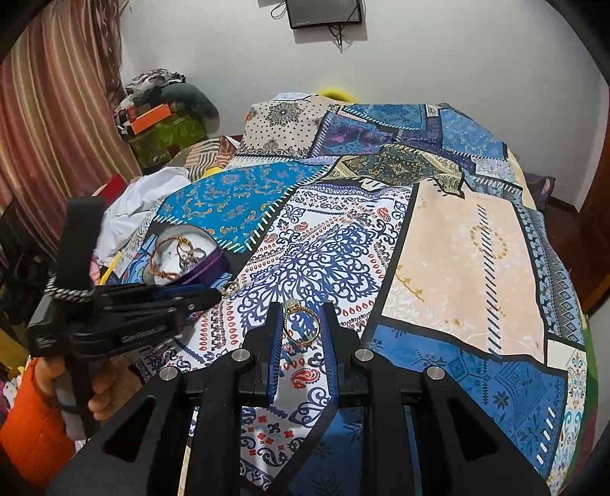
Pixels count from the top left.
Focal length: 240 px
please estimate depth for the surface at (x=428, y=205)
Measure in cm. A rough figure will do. ~23cm
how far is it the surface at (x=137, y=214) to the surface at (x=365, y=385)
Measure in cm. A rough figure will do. ~82cm
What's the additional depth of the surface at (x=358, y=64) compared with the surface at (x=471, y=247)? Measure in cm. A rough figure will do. ~78cm
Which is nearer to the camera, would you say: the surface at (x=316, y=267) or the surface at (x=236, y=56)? the surface at (x=316, y=267)
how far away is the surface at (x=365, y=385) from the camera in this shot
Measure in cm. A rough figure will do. ~7cm
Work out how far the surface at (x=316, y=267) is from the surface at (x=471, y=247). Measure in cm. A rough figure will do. ~17cm
